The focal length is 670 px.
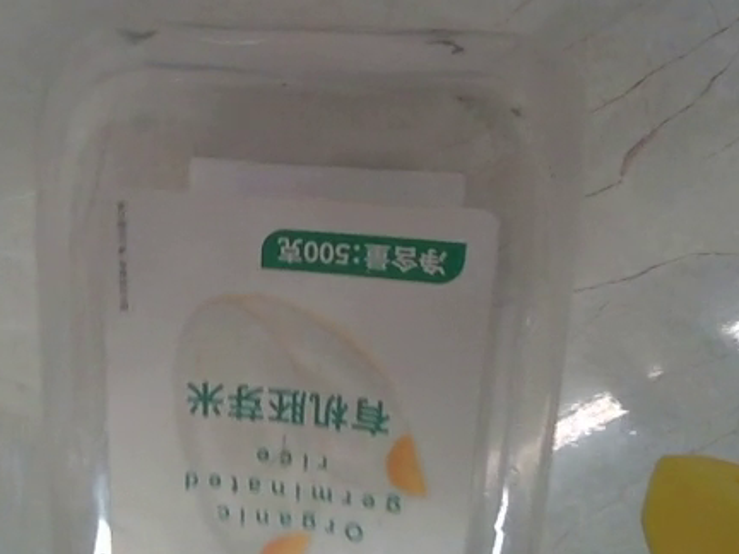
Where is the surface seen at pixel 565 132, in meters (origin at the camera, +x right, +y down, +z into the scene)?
(0.041, -0.031, 0.146)

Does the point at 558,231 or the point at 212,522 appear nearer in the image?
the point at 212,522

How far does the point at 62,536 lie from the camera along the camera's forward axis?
0.17 meters

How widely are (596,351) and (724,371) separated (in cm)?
2.8

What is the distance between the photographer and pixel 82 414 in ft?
0.54

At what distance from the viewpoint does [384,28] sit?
0.14 m

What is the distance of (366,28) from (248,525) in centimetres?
10.1

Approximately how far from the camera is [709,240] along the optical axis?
15.0 centimetres

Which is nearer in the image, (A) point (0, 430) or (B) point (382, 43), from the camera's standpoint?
(B) point (382, 43)

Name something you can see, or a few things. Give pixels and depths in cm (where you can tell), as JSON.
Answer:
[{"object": "table", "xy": [715, 35], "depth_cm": 14.0}, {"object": "clear bottle", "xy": [305, 342]}]

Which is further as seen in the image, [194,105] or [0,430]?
[0,430]

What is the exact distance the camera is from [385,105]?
14.5 cm

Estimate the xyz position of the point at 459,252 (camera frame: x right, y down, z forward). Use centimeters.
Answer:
(1.3, -0.4, 10.1)

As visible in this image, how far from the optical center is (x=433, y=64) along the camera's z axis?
5.63 inches

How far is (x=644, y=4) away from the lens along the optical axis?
5.48 inches

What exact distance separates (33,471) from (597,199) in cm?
15.4

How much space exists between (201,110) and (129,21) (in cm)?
2.5

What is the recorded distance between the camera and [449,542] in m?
0.11
